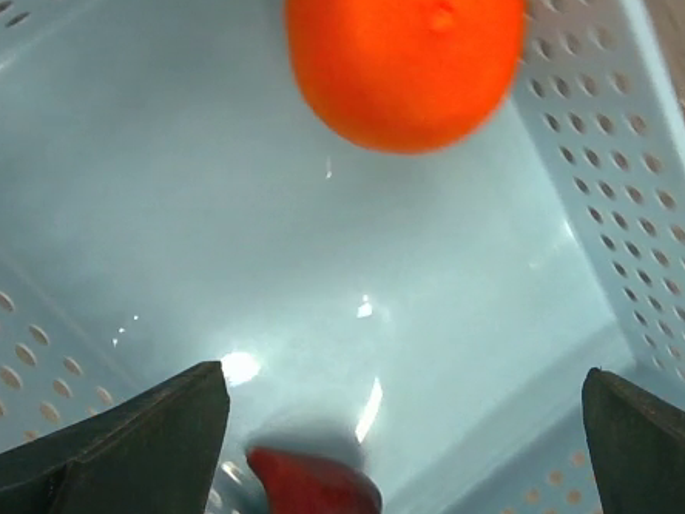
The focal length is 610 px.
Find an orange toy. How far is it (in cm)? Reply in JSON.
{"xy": [406, 28], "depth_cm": 16.9}
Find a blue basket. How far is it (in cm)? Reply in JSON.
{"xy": [142, 210], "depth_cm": 21.5}
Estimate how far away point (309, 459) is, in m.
0.255
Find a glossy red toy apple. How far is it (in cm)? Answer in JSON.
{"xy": [324, 503], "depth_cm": 23.5}
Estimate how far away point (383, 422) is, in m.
0.275
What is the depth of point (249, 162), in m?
0.222
